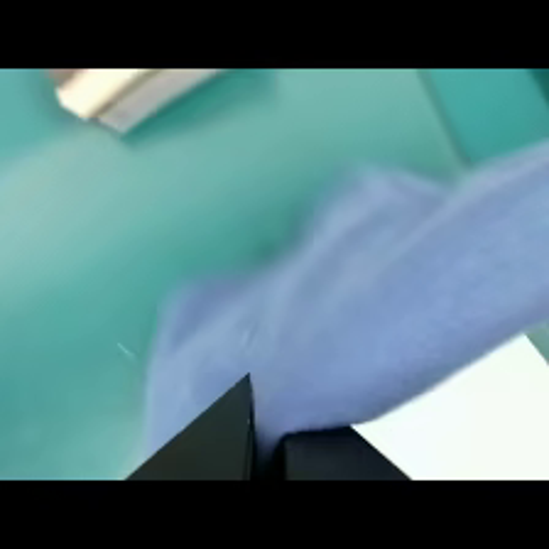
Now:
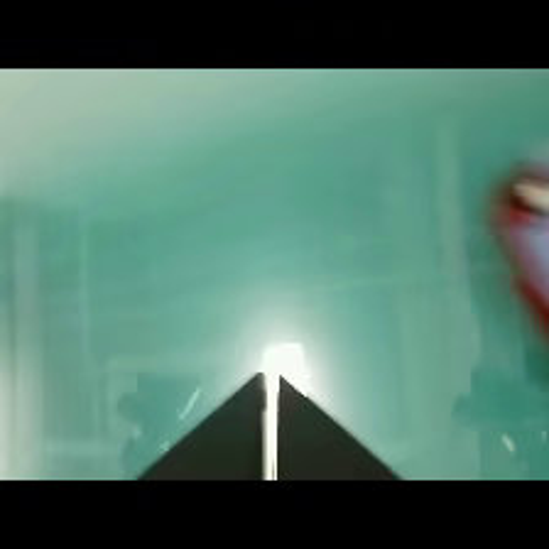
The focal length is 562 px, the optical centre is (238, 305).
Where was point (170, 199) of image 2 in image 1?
out of view
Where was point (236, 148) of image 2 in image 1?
out of view
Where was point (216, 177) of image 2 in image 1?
out of view
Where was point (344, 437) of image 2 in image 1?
on the gripper
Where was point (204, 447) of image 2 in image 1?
on the gripper
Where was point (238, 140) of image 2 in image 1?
out of view
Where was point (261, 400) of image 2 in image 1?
on the gripper
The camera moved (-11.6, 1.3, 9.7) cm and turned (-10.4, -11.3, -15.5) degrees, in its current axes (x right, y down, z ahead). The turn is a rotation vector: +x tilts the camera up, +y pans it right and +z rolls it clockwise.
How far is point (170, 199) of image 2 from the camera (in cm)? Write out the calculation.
Same point in image 1: out of view, so can't triangulate
Estimated depth ≈ 51.4 cm
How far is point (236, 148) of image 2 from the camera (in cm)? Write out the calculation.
Same point in image 1: out of view, so can't triangulate
Estimated depth ≈ 48.9 cm
